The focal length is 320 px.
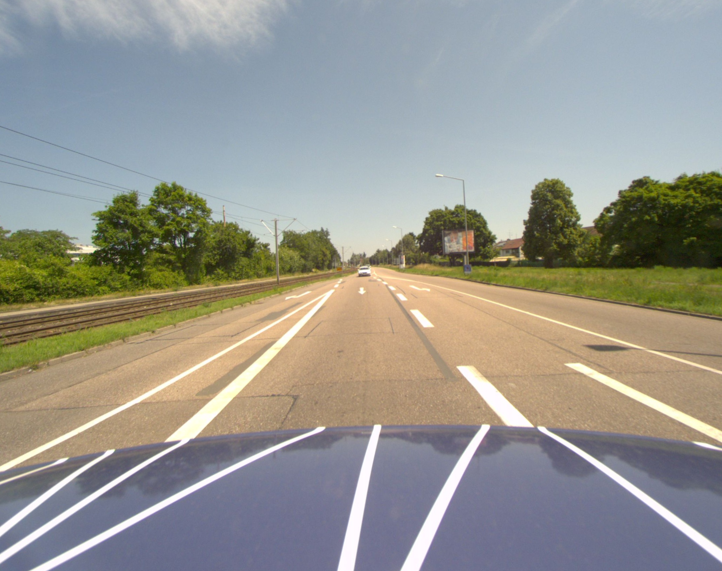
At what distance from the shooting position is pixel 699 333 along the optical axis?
6.89 meters

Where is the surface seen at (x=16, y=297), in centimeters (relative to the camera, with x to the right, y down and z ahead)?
(-2097, 69, 2083)

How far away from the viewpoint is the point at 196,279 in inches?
1532

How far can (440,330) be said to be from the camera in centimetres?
807

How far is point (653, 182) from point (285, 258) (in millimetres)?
63246

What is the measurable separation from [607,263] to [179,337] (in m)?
58.5

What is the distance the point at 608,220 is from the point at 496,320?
39.3 m

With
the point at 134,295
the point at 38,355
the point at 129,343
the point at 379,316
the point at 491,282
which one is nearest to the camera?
the point at 38,355

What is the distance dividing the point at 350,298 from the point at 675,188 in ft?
125

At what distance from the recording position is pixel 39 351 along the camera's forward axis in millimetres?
8063

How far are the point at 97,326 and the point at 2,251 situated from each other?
6572 cm

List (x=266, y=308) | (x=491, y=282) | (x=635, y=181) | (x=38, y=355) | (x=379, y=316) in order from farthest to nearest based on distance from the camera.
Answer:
1. (x=635, y=181)
2. (x=491, y=282)
3. (x=266, y=308)
4. (x=379, y=316)
5. (x=38, y=355)

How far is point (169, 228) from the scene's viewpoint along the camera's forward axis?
33.4m

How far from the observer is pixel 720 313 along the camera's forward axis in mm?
8100

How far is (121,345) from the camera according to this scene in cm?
827

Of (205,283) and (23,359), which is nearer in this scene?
(23,359)

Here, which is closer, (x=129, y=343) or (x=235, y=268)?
(x=129, y=343)

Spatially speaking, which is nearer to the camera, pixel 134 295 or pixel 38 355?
pixel 38 355

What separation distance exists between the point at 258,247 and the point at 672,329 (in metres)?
54.3

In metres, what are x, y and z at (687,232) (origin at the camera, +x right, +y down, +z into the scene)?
(32.95, -5.28, 30.22)

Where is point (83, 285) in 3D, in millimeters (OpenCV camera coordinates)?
(-20417, -48, 24807)

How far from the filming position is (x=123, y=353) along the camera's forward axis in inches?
308

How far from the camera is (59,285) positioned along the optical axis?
23183 mm
